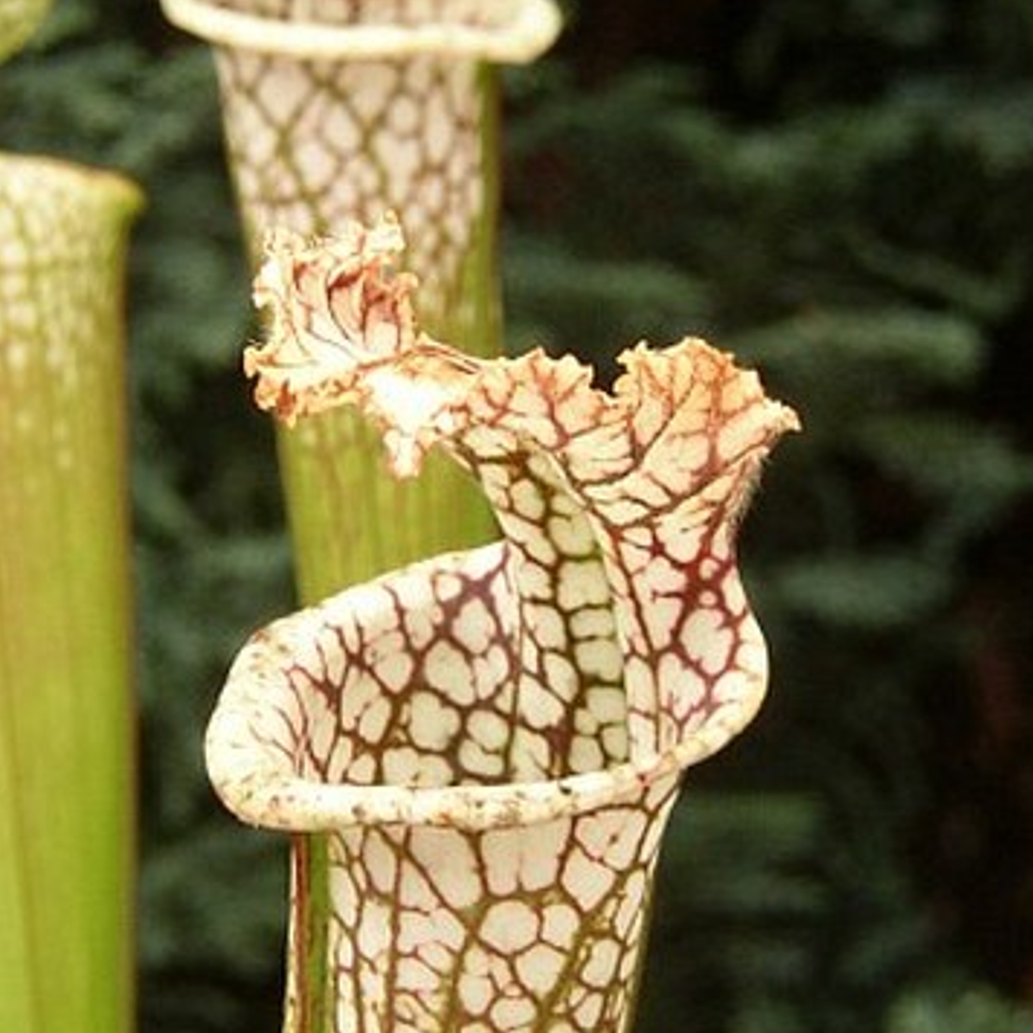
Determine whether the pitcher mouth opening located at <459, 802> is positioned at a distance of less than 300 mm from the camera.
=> No.
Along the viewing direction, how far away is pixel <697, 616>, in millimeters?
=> 480 mm.
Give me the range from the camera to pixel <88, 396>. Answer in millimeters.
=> 580 mm.
